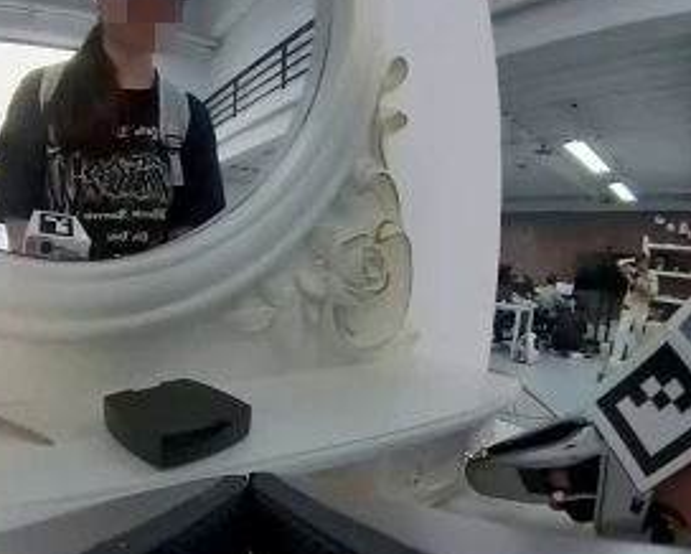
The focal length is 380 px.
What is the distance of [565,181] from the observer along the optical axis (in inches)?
164.14

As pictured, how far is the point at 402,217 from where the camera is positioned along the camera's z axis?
1.378ft

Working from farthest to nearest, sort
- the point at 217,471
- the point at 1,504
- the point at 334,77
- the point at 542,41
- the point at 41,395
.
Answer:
the point at 542,41 → the point at 334,77 → the point at 41,395 → the point at 217,471 → the point at 1,504

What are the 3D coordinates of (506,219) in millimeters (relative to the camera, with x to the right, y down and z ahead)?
(1991, -701, 4746)

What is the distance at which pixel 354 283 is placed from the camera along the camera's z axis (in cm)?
35.6

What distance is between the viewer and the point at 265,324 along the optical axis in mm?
313

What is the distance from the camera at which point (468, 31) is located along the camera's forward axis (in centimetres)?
58.2

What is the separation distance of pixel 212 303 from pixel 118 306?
0.070 metres

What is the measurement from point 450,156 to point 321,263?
0.283m

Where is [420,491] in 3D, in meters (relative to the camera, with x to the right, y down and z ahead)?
(0.065, 0.167, 0.284)

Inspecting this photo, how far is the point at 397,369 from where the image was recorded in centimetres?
39.0

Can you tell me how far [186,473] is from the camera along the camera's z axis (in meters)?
0.157

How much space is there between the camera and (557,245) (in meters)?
4.729

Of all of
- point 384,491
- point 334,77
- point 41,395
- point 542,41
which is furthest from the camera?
point 542,41

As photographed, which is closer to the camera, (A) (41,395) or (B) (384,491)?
(A) (41,395)

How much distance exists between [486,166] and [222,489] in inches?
24.82

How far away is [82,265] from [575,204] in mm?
5356

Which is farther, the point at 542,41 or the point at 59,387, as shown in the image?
the point at 542,41

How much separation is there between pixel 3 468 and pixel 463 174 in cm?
59.1

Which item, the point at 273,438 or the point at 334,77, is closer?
the point at 273,438

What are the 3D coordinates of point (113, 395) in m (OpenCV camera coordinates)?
(-0.131, 0.069, 0.186)

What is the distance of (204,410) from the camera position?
189 millimetres

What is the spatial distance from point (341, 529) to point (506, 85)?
364.3cm
